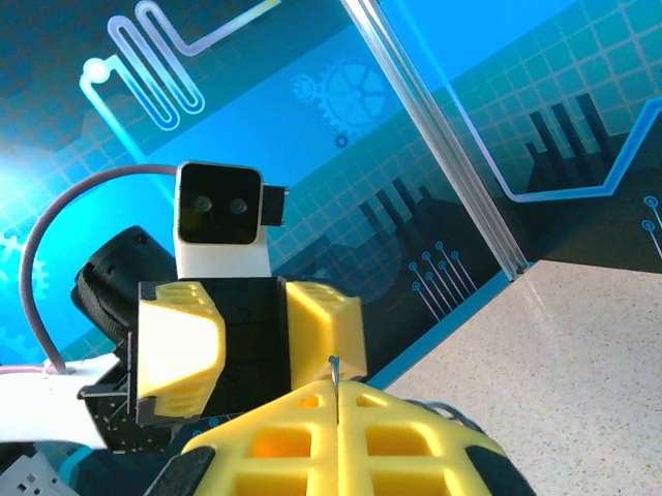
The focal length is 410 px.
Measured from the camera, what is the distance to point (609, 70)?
0.484 meters

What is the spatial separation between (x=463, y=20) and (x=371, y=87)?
22.1 centimetres

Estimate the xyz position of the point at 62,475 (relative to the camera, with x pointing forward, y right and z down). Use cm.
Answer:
(70.8, -47.7, 39.6)

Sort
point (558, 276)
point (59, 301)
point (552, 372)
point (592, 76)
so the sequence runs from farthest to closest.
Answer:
point (558, 276)
point (59, 301)
point (552, 372)
point (592, 76)

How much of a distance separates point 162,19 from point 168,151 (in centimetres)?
22.8

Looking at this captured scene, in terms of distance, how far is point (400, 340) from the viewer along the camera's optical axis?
0.853 meters

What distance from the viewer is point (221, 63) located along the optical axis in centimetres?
73.0

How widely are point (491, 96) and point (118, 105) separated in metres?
0.635

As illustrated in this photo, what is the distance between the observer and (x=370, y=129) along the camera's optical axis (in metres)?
0.808

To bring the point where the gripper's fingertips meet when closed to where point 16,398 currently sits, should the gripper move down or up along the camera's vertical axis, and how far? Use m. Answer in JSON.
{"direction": "down", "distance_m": 0.082}

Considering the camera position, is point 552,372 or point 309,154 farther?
point 309,154

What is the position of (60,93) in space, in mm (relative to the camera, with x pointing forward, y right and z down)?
(669, -454, -265)

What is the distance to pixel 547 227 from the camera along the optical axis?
0.749m

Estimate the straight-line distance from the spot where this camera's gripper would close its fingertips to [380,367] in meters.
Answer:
0.787

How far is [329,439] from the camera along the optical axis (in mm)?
65

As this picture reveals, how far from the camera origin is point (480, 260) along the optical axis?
88.6 centimetres

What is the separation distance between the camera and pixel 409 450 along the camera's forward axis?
72mm

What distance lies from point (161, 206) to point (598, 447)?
2.360 feet

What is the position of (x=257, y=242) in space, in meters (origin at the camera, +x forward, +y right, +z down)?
(0.222, -0.041, -0.005)

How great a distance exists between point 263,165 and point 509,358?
21.26 inches

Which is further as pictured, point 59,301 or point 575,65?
point 59,301

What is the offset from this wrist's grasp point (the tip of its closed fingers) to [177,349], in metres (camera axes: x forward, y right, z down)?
(0.038, -0.052, -0.003)

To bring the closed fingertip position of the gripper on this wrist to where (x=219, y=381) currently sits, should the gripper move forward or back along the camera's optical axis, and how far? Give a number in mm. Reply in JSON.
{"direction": "forward", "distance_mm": 102}

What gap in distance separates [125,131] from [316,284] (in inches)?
25.63

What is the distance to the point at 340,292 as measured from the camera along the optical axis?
0.620 feet

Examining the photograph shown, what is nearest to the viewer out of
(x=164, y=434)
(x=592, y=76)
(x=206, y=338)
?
(x=206, y=338)

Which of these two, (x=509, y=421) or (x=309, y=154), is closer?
(x=509, y=421)
